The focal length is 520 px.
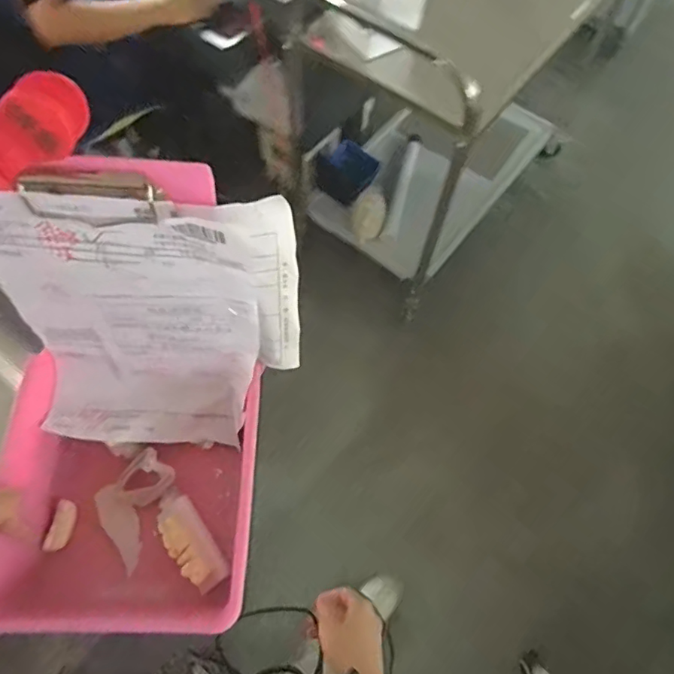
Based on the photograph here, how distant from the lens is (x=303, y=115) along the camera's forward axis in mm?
1518

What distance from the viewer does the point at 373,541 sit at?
144.8 cm

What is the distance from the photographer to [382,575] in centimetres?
140.0

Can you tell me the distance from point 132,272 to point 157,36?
1.40 m

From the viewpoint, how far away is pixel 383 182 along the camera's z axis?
5.943ft

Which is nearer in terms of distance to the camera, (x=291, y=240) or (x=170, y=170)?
(x=170, y=170)

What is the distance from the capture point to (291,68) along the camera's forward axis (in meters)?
1.41

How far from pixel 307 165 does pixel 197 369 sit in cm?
145.7

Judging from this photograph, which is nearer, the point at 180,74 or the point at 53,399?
the point at 53,399

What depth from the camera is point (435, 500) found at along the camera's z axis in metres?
1.54

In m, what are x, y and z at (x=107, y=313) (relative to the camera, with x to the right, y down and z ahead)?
(-0.143, -0.015, 0.322)

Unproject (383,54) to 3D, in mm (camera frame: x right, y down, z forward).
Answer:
(106, -646, 1184)

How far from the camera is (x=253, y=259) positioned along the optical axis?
285mm

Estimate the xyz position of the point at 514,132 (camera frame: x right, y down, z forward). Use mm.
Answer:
(638, -732, 1856)

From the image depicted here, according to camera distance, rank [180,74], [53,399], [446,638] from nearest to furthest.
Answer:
[53,399]
[446,638]
[180,74]

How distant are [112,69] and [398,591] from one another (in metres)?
1.59

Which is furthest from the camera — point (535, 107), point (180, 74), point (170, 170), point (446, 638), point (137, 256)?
point (535, 107)

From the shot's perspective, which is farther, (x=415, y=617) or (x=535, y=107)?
(x=535, y=107)

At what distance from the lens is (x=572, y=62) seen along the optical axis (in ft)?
5.80

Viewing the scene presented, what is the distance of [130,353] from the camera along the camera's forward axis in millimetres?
357

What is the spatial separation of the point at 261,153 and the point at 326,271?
60.2cm

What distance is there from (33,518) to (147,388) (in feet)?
0.37

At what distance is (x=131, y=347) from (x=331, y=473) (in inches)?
48.36
